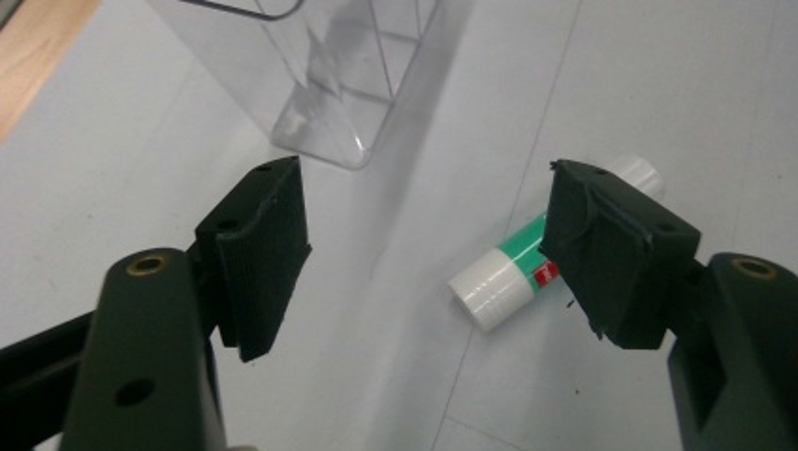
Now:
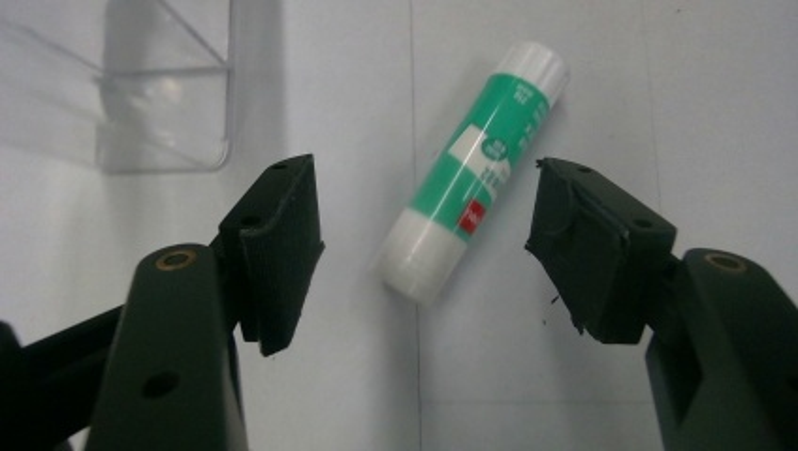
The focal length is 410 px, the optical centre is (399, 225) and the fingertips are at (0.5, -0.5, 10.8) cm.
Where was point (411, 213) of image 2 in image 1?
[497, 252]
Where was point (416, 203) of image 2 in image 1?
[503, 248]
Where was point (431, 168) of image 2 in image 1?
[523, 227]
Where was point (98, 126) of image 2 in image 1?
[283, 110]
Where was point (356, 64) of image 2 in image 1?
[490, 131]
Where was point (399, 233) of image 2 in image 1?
[483, 264]
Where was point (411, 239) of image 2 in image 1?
[492, 270]
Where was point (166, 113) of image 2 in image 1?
[335, 117]
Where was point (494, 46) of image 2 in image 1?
[606, 150]
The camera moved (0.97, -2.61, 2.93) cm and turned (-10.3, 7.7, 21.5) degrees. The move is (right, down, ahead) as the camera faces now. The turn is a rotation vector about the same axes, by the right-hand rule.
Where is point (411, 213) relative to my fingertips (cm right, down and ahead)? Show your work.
In image 1: (497, 252)
Lens distortion: small
Corrected for the turn = (497, 252) rotated by (10.3, -7.7, -21.5) degrees = (431, 153)
Parallax in y = 153 - 213 = -60 px
Pixels from centre = 153 - 225 = -72 px
Depth = (focal length * move down - pixels from centre * move ahead) / parallax = (410 * (-2.61) - (-72) * 2.93) / (-60) = (-1070.1 - (-210.96)) / (-60) = -859.14 / (-60) = 14.3 cm
Right of the camera = (x - centre x) * depth / focal length = (411 - 399) * 14.3 / 410 = 0.4 cm
Down from the camera = (y - centre y) * depth / focal length = (213 - 225) * 14.3 / 410 = -0.4 cm
From the fingertips = (right, down, depth) - fingertips = (0.4, -0.4, 14.3) - (0.5, -0.5, 10.8) = (-0.1, 0.1, 3.5) cm
Between the fingers? no
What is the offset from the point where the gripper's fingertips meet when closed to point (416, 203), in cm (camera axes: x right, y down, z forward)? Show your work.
In image 1: (503, 248)
Lens distortion: small
Corrected for the turn = (503, 248) rotated by (10.3, -7.7, -21.5) degrees = (436, 147)
Parallax in y = 147 - 203 = -56 px
Pixels from centre = 147 - 225 = -78 px
Depth = (focal length * move down - pixels from centre * move ahead) / parallax = (410 * (-2.61) - (-78) * 2.93) / (-56) = (-1070.1 - (-228.54)) / (-56) = -841.56 / (-56) = 15.0 cm
Right of the camera = (x - centre x) * depth / focal length = (416 - 399) * 15.0 / 410 = 0.6 cm
Down from the camera = (y - centre y) * depth / focal length = (203 - 225) * 15.0 / 410 = -0.8 cm
From the fingertips = (right, down, depth) - fingertips = (0.6, -0.8, 15.0) - (0.5, -0.5, 10.8) = (0.1, -0.3, 4.2) cm
Between the fingers? no
